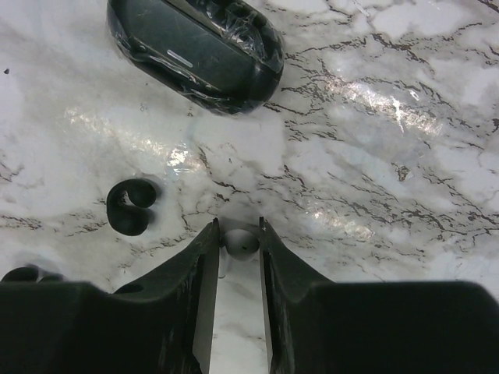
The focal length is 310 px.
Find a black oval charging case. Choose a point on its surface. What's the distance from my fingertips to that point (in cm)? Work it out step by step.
Where the fingertips would meet: pixel (239, 229), depth ≈ 14.9 cm
Black oval charging case: pixel (215, 50), depth ≈ 10.3 cm
Forward = object depth - fingertip depth = 10.3 - 14.9 = -4.6 cm
Right of the fingertips ≈ -0.6 cm
Down from the fingertips ≈ -6.7 cm
Total distance = √(forward² + right² + down²) = √((-4.6)² + (-0.6)² + (-6.7)²) = 8.1 cm
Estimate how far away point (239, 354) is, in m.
0.181
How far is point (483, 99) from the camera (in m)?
0.127
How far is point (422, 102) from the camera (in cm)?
12.8
